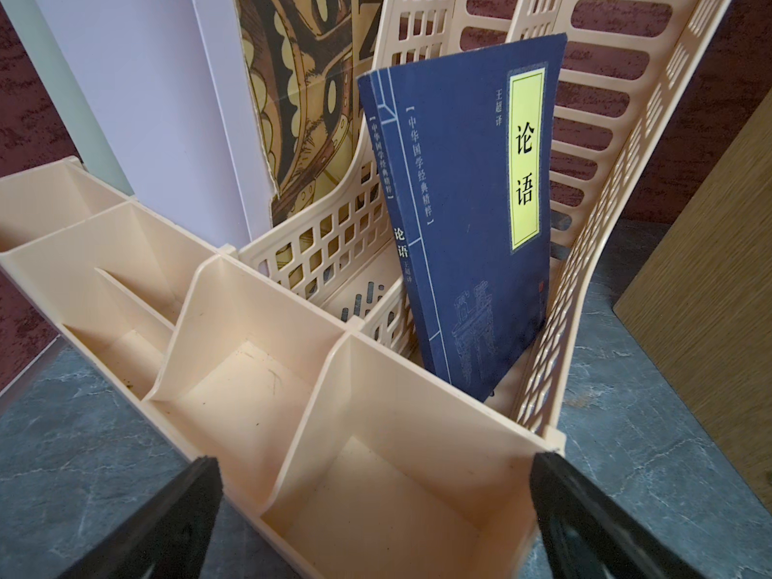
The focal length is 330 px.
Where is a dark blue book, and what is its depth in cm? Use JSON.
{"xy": [459, 112], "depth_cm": 15.5}
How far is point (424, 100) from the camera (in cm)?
14.1
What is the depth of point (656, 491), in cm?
18.6
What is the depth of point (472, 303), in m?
0.189
